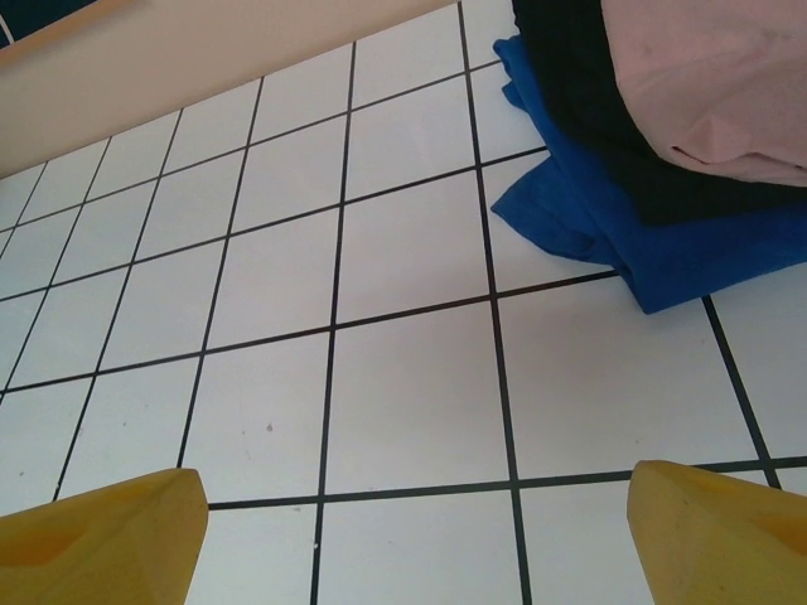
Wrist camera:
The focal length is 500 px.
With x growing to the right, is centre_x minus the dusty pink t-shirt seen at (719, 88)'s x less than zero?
Yes.
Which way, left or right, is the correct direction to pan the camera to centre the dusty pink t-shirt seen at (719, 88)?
Right.
